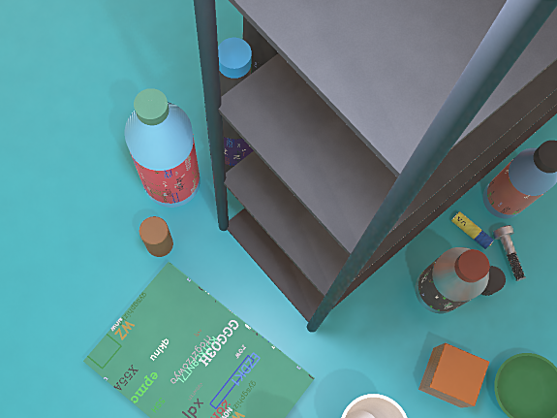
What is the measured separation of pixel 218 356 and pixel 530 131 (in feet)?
1.492

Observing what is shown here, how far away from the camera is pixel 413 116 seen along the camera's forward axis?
341 millimetres

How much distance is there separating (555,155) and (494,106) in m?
0.394

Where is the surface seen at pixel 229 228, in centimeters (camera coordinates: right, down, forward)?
(-5.6, 2.2, 80.0)

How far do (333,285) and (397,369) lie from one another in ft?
0.850

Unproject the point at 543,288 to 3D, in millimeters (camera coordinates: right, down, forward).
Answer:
(300, 90, 803)

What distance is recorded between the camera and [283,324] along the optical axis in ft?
2.543

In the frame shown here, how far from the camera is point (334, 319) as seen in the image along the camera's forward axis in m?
0.780

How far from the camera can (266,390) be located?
0.737 m

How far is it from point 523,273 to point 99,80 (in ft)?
1.779

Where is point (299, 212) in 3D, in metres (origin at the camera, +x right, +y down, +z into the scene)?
(0.019, 0.004, 0.647)

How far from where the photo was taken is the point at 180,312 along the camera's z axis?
2.484 feet

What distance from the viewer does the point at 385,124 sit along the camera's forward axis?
33.9 cm

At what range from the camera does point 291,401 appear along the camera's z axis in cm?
73.5

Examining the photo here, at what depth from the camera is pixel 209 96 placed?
485 mm

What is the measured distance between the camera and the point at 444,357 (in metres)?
0.725
